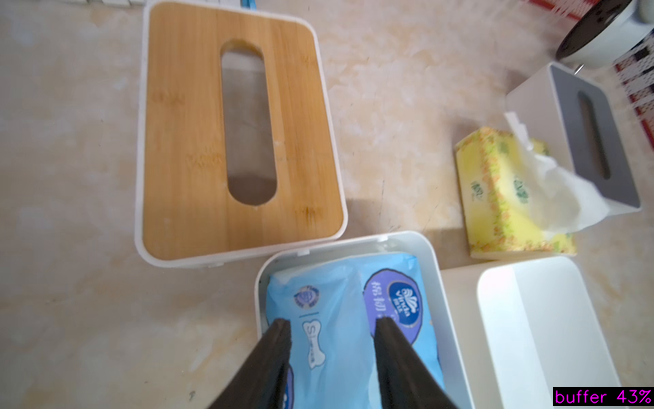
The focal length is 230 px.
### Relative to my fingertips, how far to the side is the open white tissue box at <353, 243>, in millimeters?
right 15 mm

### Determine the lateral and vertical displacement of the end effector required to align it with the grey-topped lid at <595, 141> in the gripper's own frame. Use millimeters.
right 331 mm / up 22 mm

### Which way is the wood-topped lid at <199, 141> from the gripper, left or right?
left

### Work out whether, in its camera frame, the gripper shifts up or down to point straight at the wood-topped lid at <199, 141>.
up

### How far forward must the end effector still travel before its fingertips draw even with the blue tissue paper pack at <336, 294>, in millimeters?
37 mm

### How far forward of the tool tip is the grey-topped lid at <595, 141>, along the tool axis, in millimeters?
224 mm

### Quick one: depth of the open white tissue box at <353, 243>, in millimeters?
152 mm

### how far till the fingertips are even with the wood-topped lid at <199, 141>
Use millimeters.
80 mm

